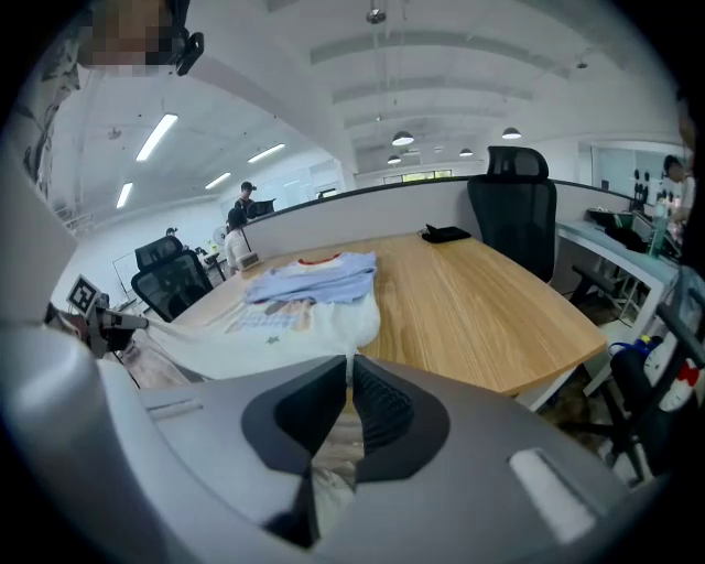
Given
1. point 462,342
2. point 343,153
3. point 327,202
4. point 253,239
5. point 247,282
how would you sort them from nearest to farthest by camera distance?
point 462,342 → point 247,282 → point 327,202 → point 253,239 → point 343,153

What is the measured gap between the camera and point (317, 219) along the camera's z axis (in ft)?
2.858

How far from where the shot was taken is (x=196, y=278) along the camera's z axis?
36.89 inches

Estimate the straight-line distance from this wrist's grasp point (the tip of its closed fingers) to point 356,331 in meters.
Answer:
0.188

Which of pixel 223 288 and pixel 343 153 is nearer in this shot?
pixel 223 288

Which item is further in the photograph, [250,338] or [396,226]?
[396,226]

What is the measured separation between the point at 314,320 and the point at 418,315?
0.676ft

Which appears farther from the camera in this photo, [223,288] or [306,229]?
[306,229]

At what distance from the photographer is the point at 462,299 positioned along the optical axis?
0.301 m

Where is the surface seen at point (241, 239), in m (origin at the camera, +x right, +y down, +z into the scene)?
(-1.154, -0.371, 1.536)

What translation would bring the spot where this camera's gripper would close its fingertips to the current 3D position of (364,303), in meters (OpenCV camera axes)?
(0.032, 0.008, 0.251)

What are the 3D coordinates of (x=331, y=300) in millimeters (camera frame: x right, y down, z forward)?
(-51, 59, 390)

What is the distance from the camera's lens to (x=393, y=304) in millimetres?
339

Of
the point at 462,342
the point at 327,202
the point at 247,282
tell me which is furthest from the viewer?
the point at 327,202

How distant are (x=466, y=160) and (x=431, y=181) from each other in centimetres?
667.6

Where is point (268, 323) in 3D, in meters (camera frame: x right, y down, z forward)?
(-0.197, 0.112, 0.357)

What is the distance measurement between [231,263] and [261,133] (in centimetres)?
439.1

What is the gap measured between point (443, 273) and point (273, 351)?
42.9 centimetres

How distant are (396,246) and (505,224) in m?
0.537

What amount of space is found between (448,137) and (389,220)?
6.429 metres

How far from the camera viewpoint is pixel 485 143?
13.268 feet

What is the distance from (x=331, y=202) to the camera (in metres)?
0.820

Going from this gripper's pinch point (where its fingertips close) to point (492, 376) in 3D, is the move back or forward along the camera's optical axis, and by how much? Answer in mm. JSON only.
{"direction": "forward", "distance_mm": 45}

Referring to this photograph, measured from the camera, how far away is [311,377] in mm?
76

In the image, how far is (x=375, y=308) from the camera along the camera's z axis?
33.2cm

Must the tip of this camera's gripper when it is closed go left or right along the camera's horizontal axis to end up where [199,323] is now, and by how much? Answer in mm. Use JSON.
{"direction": "left", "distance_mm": 479}

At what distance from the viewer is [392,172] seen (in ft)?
18.206
